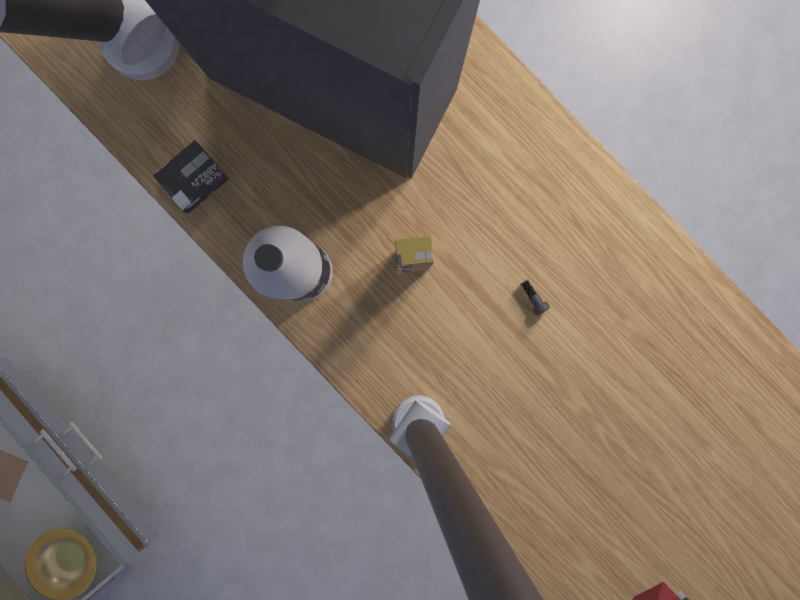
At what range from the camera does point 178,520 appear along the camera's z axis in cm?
207.1

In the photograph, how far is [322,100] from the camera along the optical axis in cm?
89.7

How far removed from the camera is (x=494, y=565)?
0.513 meters

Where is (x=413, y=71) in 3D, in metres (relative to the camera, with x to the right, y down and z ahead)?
(0.012, -0.204, 0.662)

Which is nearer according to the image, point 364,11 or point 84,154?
point 364,11

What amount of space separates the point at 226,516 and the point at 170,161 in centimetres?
126.8

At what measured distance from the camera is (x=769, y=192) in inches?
82.07

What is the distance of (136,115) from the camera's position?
113.4 centimetres

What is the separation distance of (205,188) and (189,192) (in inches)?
0.97

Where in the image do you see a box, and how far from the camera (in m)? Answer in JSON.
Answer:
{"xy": [414, 254], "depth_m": 0.949}

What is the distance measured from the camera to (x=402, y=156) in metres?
0.986

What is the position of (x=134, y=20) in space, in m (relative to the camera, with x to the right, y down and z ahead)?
(-0.355, -0.374, 0.993)

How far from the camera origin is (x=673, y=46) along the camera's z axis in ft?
6.858

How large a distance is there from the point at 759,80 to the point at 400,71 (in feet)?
5.892

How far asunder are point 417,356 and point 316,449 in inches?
40.71

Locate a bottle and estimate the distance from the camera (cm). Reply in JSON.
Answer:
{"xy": [286, 265], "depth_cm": 84.9}

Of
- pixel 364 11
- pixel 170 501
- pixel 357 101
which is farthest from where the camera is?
pixel 170 501

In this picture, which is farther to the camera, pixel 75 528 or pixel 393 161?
pixel 75 528

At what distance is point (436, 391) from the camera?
44.44 inches
